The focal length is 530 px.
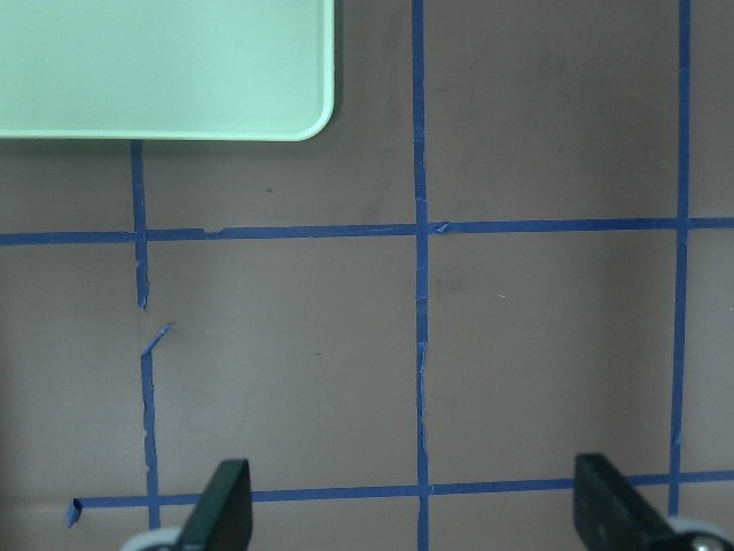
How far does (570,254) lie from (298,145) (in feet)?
0.86

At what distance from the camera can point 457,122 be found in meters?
0.47

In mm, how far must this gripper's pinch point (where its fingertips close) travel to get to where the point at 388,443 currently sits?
339

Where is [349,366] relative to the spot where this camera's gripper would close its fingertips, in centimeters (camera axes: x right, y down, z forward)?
(-2.9, 2.2, 31.8)

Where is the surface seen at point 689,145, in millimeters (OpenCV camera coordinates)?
(290, -119, 478)

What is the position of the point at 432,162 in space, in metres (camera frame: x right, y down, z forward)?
(0.057, -0.101, 0.468)

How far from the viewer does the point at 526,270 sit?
1.575 ft

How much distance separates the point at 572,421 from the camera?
493 millimetres

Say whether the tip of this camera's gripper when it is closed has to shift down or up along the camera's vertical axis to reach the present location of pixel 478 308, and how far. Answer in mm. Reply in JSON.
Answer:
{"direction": "up", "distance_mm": 30}

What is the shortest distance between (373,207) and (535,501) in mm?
312

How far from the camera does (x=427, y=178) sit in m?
0.47

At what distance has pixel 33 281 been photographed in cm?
45.8

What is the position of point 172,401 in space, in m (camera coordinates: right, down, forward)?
(-0.174, 0.110, 0.472)

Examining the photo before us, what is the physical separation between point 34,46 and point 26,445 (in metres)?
0.34

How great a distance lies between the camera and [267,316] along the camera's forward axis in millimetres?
471

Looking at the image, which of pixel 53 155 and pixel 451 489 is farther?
pixel 451 489

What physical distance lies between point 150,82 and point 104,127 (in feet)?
0.18

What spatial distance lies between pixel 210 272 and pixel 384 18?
0.872 ft

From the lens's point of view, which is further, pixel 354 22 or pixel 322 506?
pixel 322 506

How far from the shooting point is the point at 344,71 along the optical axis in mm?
459

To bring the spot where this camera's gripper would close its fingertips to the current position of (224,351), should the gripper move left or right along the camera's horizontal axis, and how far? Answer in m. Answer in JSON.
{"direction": "left", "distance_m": 0.140}

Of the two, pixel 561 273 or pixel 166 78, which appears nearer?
pixel 166 78

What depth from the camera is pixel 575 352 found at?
0.49 meters

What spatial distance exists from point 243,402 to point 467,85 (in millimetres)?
342

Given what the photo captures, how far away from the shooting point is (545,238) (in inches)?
18.84
